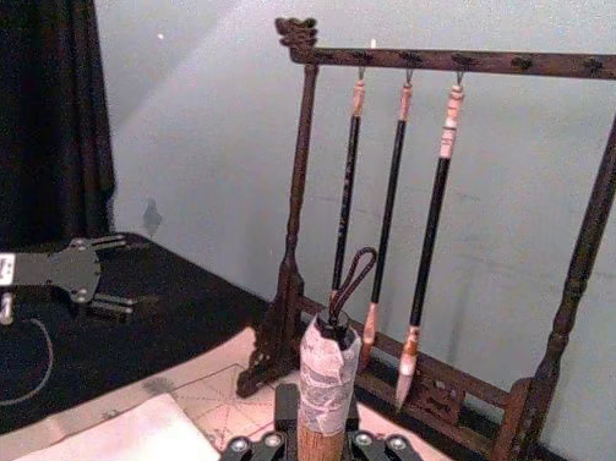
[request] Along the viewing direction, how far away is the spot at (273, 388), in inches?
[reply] roughly 20.3 inches
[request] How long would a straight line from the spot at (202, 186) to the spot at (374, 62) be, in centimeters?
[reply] roughly 48.0 centimeters
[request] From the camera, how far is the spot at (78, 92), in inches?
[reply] roughly 37.4 inches
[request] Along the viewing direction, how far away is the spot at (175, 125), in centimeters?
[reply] roughly 82.5 centimeters
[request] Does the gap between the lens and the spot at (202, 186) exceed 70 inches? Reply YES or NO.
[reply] NO
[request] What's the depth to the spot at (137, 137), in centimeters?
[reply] roughly 92.2 centimeters
